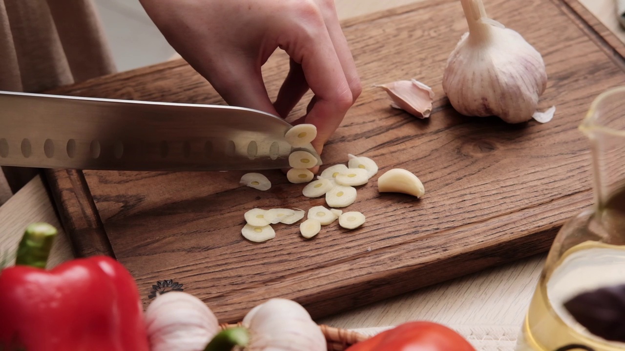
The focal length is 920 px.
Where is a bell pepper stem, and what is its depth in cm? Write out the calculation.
Pixel: (35, 244)
Edge pixels: (25, 264), (47, 224)
Apparent size = √((47 - 25)² + (264 - 224)²) = 46 px
True size ≈ 2.3 cm
Distance from the camera = focal length · true size / apparent size = 920 · 2.3 / 46 = 46.0 cm
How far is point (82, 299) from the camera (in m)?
0.451
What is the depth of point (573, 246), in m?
0.495
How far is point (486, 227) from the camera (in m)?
0.656
